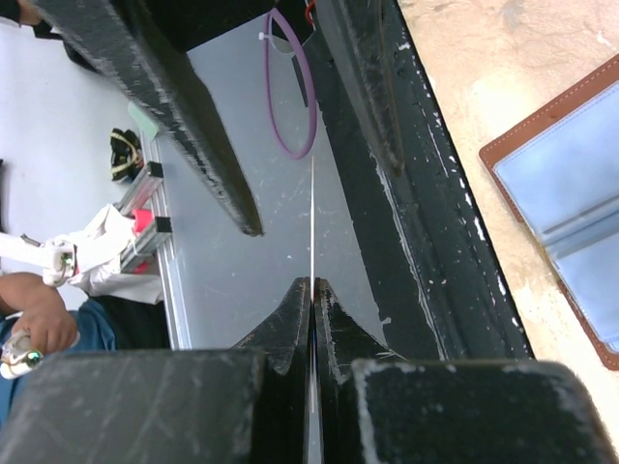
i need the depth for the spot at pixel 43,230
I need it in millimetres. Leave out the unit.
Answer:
2076
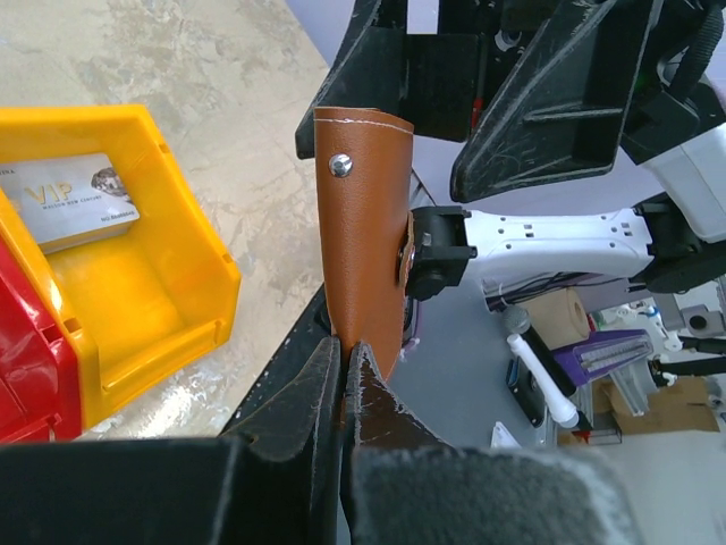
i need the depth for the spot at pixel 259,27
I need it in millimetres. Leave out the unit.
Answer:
574
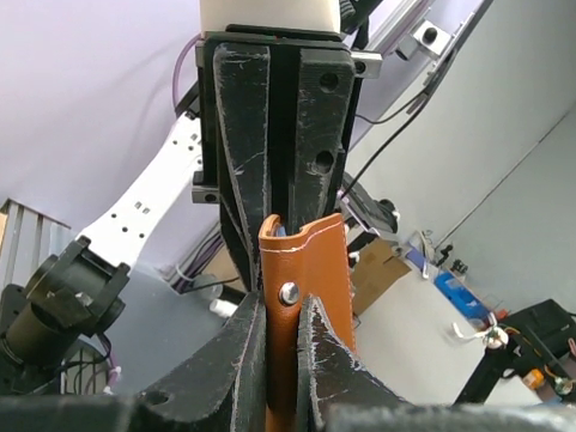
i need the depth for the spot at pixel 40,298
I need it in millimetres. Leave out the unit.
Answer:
450
